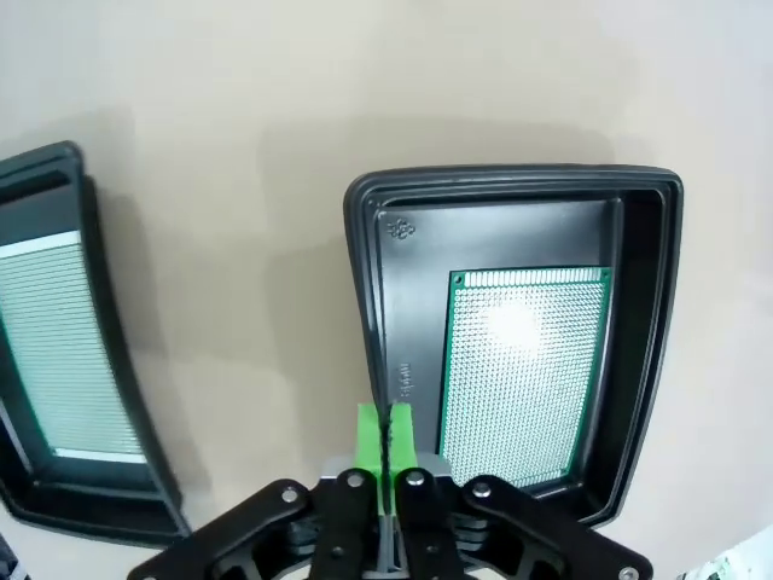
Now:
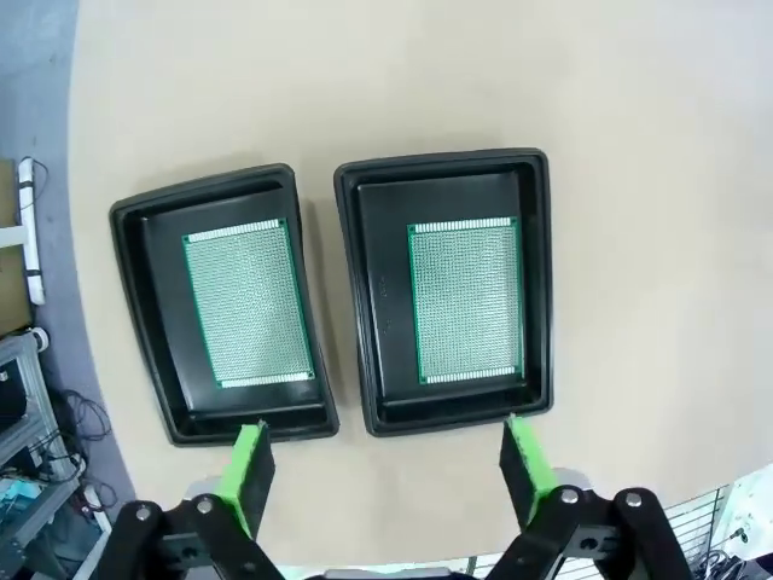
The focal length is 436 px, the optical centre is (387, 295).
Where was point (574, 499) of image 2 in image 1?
on the gripper
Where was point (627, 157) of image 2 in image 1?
[670, 151]
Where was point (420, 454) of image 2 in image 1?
hidden
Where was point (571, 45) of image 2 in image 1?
out of view
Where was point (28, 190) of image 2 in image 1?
out of view
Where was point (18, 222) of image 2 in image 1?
out of view
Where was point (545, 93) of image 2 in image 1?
[550, 30]
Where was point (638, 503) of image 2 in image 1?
on the gripper
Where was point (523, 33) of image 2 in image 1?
out of view
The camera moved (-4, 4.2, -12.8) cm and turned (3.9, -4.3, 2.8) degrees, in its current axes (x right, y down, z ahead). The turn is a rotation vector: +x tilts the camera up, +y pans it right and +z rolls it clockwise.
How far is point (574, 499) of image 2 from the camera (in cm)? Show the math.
Same point in image 1: it moves with the camera, so can't triangulate
Depth by eye ≈ 9.2 cm
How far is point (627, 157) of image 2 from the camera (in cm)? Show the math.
Same point in image 1: (670, 151)
Lens distortion: too large to triangulate
Depth by eye ≈ 29.5 cm
